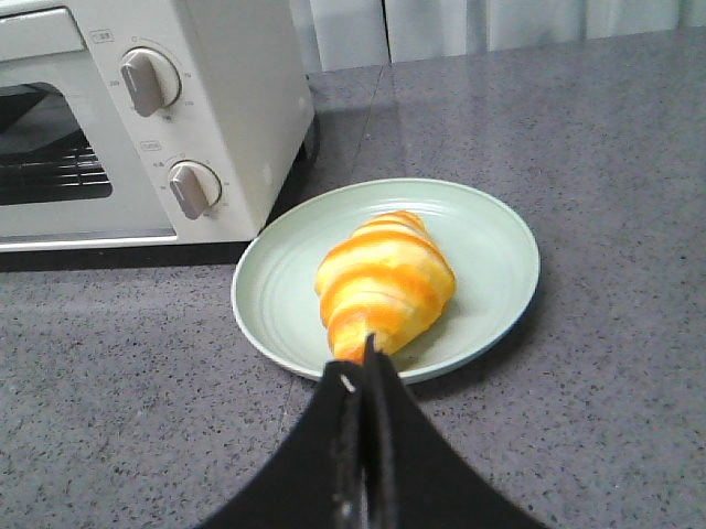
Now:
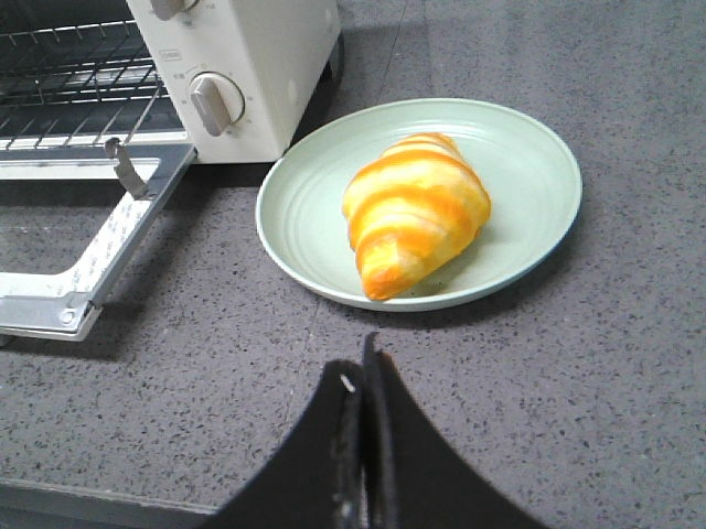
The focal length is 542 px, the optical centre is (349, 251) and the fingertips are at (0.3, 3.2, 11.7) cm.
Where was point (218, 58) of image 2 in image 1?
[196, 148]
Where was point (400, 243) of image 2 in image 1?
[369, 320]
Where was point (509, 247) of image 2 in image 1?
[475, 320]
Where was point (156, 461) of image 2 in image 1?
out of view
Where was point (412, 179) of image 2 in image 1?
[379, 258]
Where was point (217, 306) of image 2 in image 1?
[192, 386]
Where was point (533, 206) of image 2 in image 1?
[497, 280]
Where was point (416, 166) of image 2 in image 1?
[383, 247]
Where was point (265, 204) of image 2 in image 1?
[240, 283]
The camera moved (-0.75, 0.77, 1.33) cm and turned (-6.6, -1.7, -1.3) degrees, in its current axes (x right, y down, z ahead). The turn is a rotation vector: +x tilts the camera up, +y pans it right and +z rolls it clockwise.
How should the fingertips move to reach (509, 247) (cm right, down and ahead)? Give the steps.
In image 1: (475, 320)
Lens distortion: small
With the camera's turn undone = (475, 320) rotated by (6.6, 1.7, 1.3) degrees = (490, 260)
Disparity in x = 490 − 509 = -19 px
Pixels from centre = 490 − 349 = 141 px
Depth = (focal length × move right − pixels from centre × move ahead) / disparity = (542 × (-0.75) − 141 × 1.33) / (-19) = (-406.5 − 187.53) / (-19) = -594.03 / (-19) = 31.3 cm
Right of the camera = (x − centre x) × depth / focal length = (509 − 349) × 31.3 / 542 = 9.2 cm
Down from the camera = (y − centre y) × depth / focal length = (247 − 251) × 31.3 / 542 = -0.2 cm
Offset = (right, down, depth) − fingertips = (9.2, -0.2, 31.3) − (0.3, 3.2, 11.7) = (8.9, -3.4, 19.6) cm
Between the fingers? no
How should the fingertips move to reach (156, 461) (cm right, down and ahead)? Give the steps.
In image 1: out of view, so can't triangulate
Depth by eye ≈ 26.1 cm
Right of the camera = (x − centre x) × depth / focal length = (156 − 349) × 26.1 / 542 = -9.3 cm
Down from the camera = (y − centre y) × depth / focal length = (461 − 251) × 26.1 / 542 = 10.1 cm
Offset = (right, down, depth) − fingertips = (-9.3, 10.1, 26.1) − (0.3, 3.2, 11.7) = (-9.6, 6.9, 14.4) cm
Between the fingers? no
